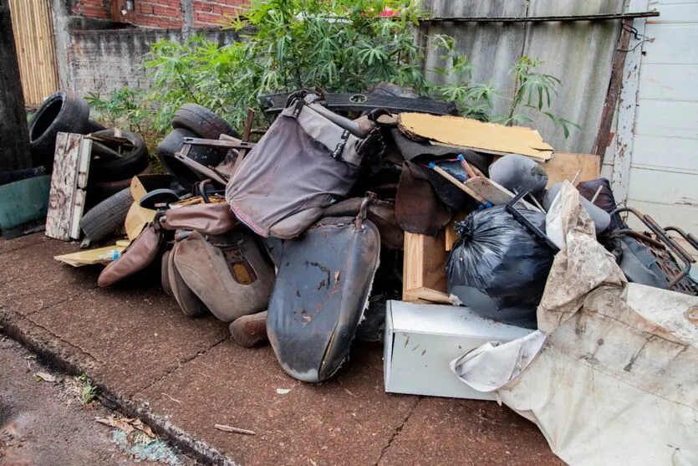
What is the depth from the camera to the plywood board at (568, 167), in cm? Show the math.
Edge pixels: (544, 167), (600, 161)
True size parallel to the image plane ~ 33.7 cm
Apparent size = sqrt((600 - 544)**2 + (167 - 161)**2) = 56 px
Focal length ~ 440 px
Depth = focal length * true size / apparent size = 440 * 33.7 / 56 = 264.8 cm
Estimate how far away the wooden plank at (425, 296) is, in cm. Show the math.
Edge pixels: (404, 293), (453, 303)
True size parallel to the image plane ~ 23.2 cm
Apparent size = sqrt((453 - 404)**2 + (303 - 293)**2) = 50 px
Depth = focal length * true size / apparent size = 440 * 23.2 / 50 = 204.2 cm
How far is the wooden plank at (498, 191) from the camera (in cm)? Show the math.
Edge pixels: (477, 176), (539, 210)
True size parallel to the image plane ~ 32.0 cm
Apparent size = sqrt((539 - 477)**2 + (210 - 176)**2) = 71 px
Depth = focal length * true size / apparent size = 440 * 32.0 / 71 = 198.3 cm
